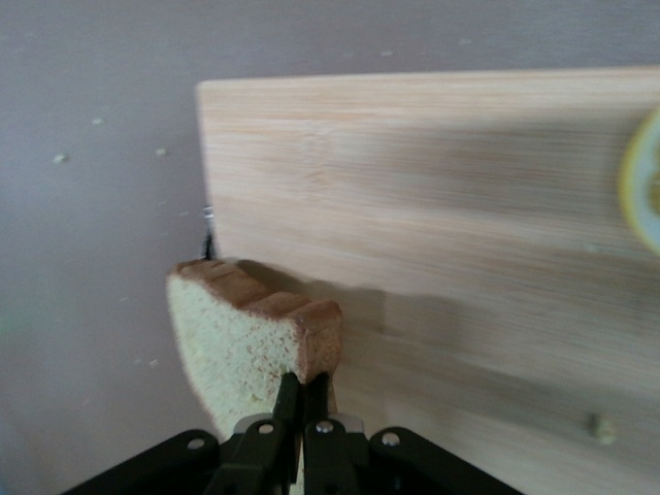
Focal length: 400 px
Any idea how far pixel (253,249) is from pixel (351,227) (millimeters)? 62 mm
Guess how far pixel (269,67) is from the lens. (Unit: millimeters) 183 mm
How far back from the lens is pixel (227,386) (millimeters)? 195 mm
